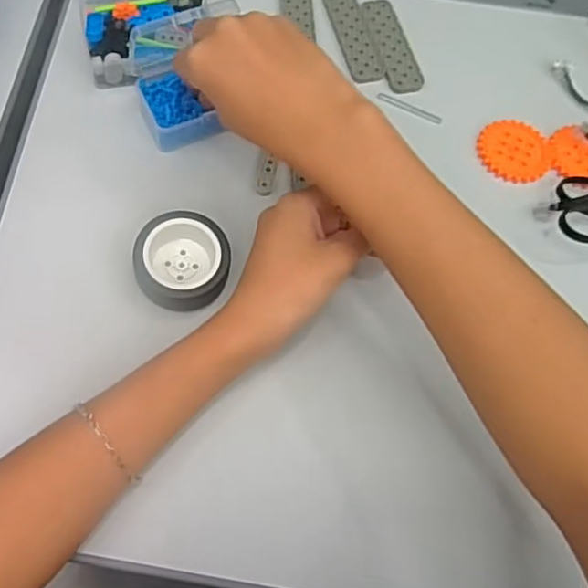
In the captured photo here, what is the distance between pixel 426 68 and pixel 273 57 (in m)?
0.201

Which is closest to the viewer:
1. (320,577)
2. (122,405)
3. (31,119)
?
(122,405)

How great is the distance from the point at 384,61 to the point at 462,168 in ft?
0.337

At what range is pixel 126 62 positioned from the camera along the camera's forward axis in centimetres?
42.3

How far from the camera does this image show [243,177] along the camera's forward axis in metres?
0.432

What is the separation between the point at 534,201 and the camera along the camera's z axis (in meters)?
0.464

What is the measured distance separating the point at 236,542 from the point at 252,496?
26 mm

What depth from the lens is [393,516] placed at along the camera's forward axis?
379 mm

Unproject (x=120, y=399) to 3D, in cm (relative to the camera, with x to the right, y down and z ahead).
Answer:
(-9.1, 5.5, 31.7)

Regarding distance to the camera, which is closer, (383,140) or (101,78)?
(383,140)

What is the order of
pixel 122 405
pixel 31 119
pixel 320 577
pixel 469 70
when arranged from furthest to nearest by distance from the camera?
pixel 469 70, pixel 31 119, pixel 320 577, pixel 122 405

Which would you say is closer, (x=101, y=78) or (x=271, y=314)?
(x=271, y=314)

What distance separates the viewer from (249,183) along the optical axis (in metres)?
0.431

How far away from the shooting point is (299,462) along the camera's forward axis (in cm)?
37.7

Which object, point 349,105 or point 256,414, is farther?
point 256,414

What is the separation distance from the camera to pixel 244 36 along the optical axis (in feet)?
1.101

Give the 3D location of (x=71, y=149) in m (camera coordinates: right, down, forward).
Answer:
(-0.159, -0.103, 0.421)

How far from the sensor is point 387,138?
0.326 meters

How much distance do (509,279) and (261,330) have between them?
12.3 cm

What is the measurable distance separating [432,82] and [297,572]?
35.4 centimetres

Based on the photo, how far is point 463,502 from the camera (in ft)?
1.263

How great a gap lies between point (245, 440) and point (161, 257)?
12.4 cm

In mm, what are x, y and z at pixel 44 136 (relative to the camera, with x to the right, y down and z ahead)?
(-179, -113, 419)
